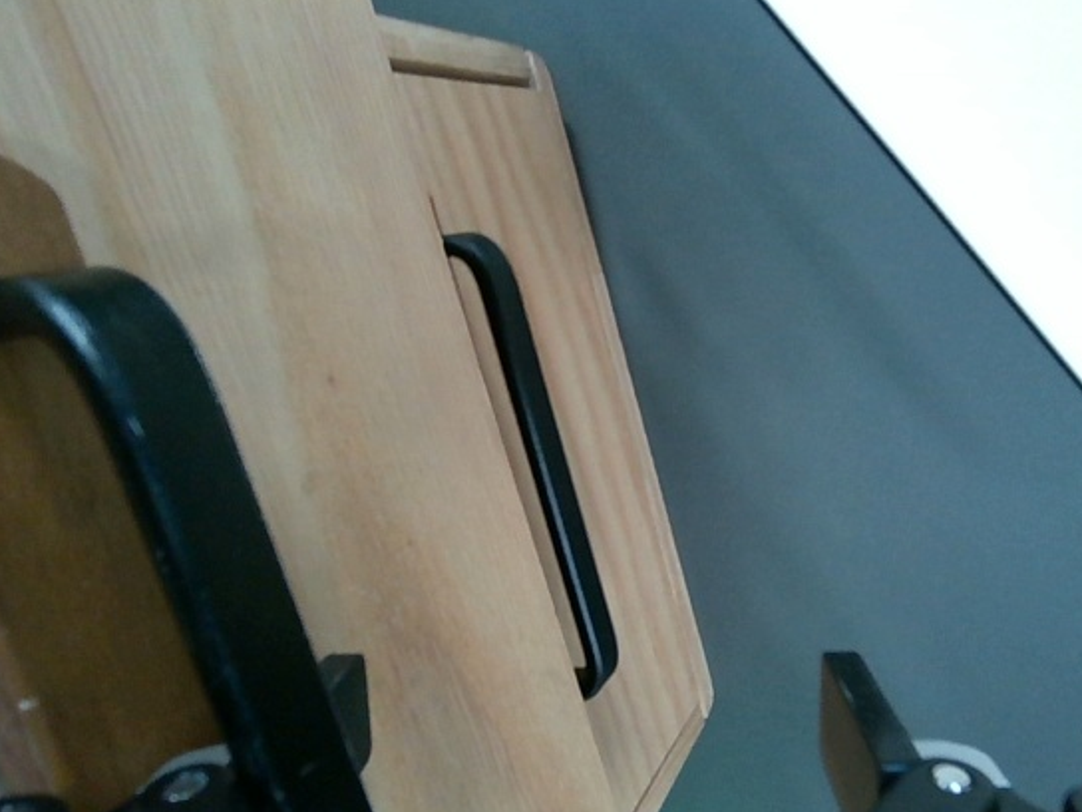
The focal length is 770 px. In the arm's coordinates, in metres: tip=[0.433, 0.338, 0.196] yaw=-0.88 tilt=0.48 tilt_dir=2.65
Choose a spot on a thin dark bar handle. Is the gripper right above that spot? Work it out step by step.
Thin dark bar handle: pixel (478, 251)
Going straight down, the gripper lands at: (823, 389)
Gap right in the picture ≈ -0.086 m
Gap up in the picture ≈ 0.071 m
Picture right, in the arm's axes = (cos(yaw), sin(yaw)) = (cos(-0.88), sin(-0.88)) = (0.637, -0.771)
Picture up, in the arm's axes = (-sin(yaw), cos(yaw)) = (0.771, 0.637)
Move = gap right * picture right + gap up * picture up = -0.086 * (0.637, -0.771) + 0.071 * (0.771, 0.637) = (0.000, 0.112) m
New position = tip + move = (0.433, 0.338) + (0.000, 0.112) = (0.433, 0.450) m
Distance to move = sqrt(0.000^2 + 0.112^2) = 0.112 m
Lined up (within 0.02 m)? 0.112 >= 0.02, so no
